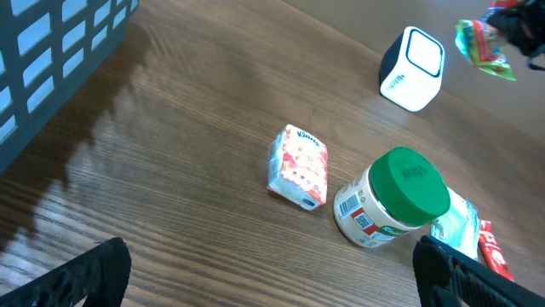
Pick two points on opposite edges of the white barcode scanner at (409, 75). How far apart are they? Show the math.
Actual span ≈ 13.6 cm
Opposite edges: (394, 101), (432, 37)
Span in the image = sqrt((432 - 394)^2 + (101 - 37)^2) = 74 px
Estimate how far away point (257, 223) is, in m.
0.242
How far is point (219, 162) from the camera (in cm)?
26.1
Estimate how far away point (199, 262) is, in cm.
20.3
